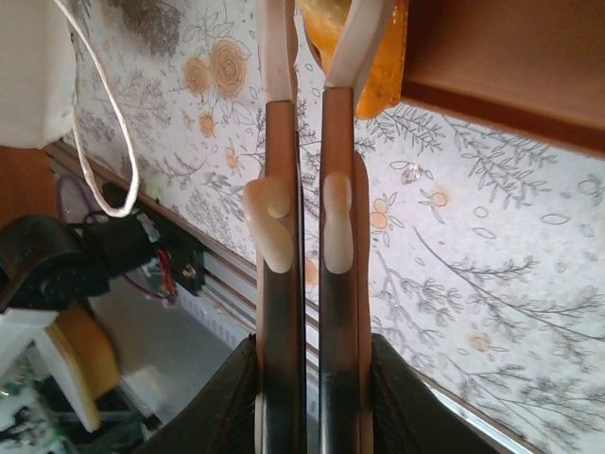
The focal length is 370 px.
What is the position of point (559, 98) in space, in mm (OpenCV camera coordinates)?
(102, -53, 146)

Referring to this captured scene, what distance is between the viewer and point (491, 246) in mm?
188

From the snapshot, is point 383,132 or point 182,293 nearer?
point 383,132

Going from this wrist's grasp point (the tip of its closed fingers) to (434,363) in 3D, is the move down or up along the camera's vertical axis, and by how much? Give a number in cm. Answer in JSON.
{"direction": "down", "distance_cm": 5.5}

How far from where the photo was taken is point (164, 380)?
1.994ft

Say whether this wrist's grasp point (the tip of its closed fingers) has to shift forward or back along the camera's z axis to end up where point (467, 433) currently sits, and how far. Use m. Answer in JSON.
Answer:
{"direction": "back", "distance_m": 0.044}

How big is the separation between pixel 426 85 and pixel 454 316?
5.13 inches

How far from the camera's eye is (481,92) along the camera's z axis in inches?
6.40

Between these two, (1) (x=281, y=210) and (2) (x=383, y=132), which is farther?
(2) (x=383, y=132)

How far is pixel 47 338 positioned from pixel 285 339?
2.568 ft

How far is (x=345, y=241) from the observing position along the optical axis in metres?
0.080

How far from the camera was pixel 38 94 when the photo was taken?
0.221 metres

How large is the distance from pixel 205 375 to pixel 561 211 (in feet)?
1.478

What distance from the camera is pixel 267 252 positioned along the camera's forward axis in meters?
0.083

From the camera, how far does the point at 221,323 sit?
40.2cm

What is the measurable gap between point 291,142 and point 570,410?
0.685 ft

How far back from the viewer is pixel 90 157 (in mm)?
497

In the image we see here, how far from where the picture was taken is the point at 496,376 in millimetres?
212

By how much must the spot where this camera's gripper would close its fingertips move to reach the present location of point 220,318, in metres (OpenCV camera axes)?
(-0.092, 0.063, 0.302)

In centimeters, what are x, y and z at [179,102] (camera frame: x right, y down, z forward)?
(-10.9, -11.2, 32.1)

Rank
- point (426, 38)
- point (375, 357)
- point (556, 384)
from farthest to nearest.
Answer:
point (556, 384) → point (426, 38) → point (375, 357)

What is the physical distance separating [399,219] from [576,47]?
0.368 feet

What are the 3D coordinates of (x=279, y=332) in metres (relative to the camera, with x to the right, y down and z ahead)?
(-0.005, 0.022, 0.080)

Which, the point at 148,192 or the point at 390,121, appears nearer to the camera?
the point at 390,121

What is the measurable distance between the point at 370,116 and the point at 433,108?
36mm

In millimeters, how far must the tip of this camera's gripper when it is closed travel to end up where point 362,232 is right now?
36

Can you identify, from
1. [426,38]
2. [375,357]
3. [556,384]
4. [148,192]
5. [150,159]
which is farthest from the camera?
[148,192]
